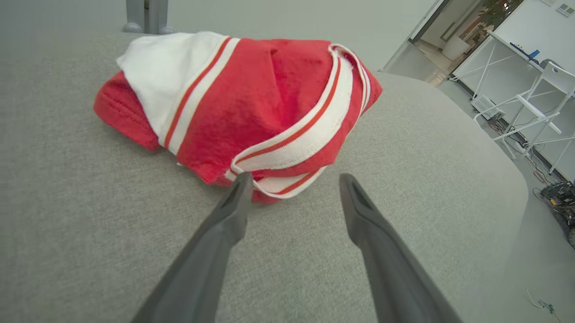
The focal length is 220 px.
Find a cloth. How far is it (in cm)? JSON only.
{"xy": [250, 104], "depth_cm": 14.0}
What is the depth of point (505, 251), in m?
0.284
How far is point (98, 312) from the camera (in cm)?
11.1
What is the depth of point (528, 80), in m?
2.391
